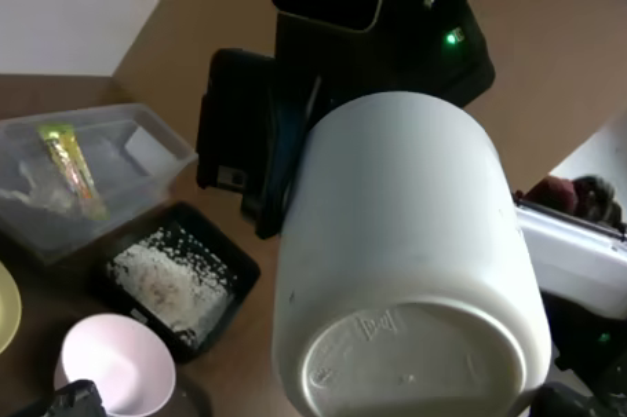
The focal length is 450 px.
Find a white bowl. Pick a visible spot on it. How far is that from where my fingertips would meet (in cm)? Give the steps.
Where the fingertips would meet: pixel (307, 406), depth ≈ 9.5 cm
White bowl: pixel (113, 351), depth ≈ 49.8 cm
Forward = object depth - fingertip depth = 49.8 - 9.5 = 40.3 cm
Right of the fingertips ≈ -22.1 cm
Down from the fingertips ≈ 8.2 cm
Distance = √(forward² + right² + down²) = √(40.3² + (-22.1)² + 8.2²) = 46.7 cm
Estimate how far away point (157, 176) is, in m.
0.732
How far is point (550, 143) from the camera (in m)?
0.872
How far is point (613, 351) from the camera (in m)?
0.340
